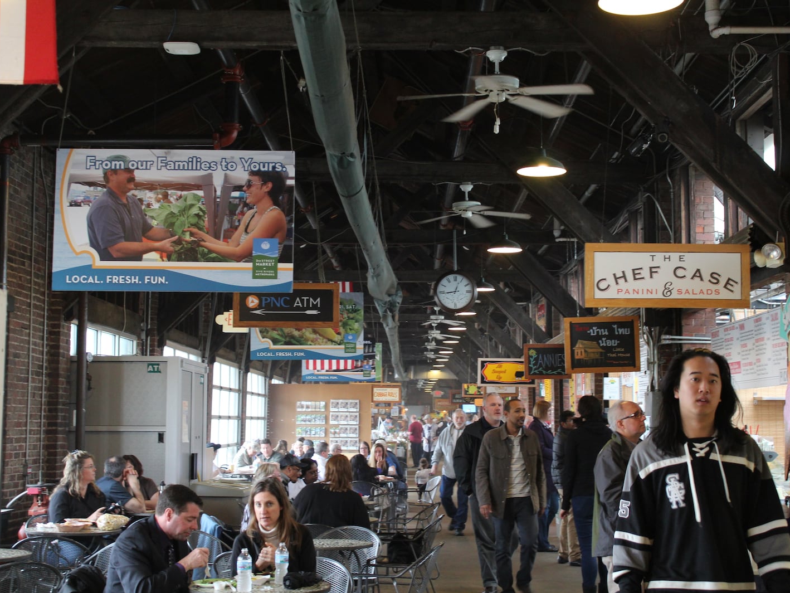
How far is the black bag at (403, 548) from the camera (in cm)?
824.2
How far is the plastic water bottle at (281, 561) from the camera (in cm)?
570.3
